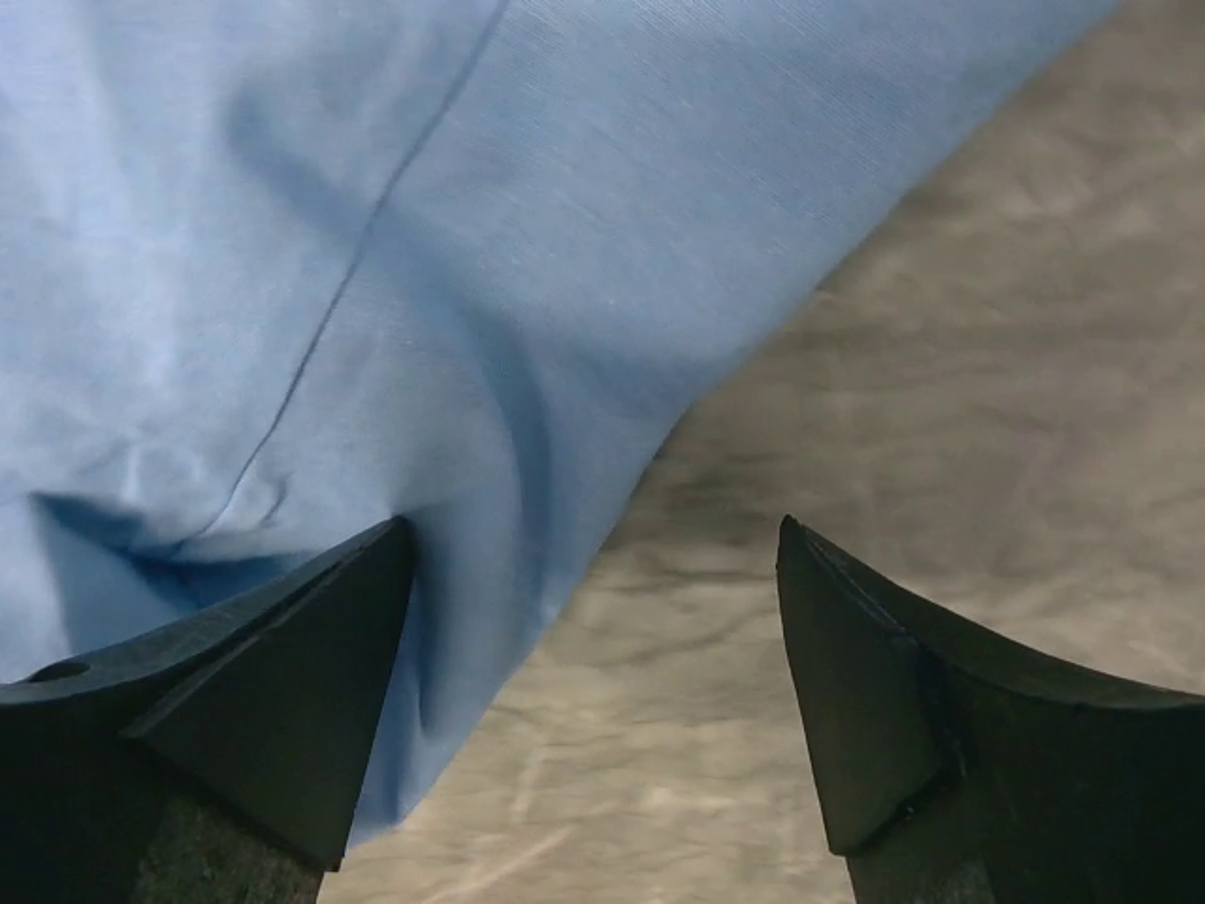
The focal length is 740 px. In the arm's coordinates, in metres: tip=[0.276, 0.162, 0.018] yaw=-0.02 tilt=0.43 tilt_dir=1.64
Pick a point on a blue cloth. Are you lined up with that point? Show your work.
Blue cloth: pixel (353, 262)
Spot straight below the gripper: (593, 524)
Gap right in the picture ≈ -0.042 m
Gap up in the picture ≈ 0.054 m
Picture right, in the arm's axes = (cos(yaw), sin(yaw)) = (cos(-0.02), sin(-0.02)) = (1.000, -0.020)
Picture up, in the arm's axes = (-sin(yaw), cos(yaw)) = (0.020, 1.000)
Move = gap right · picture right + gap up · picture up = -0.042 · (1.000, -0.020) + 0.054 · (0.020, 1.000) = (-0.041, 0.055) m
Goal = tip + move = (0.276, 0.162) + (-0.041, 0.055) = (0.235, 0.217) m
Length of the move = √((-0.041)² + 0.055²) = 0.069 m
Lined up (within 0.02 m)? 0.069 ≥ 0.02, so no
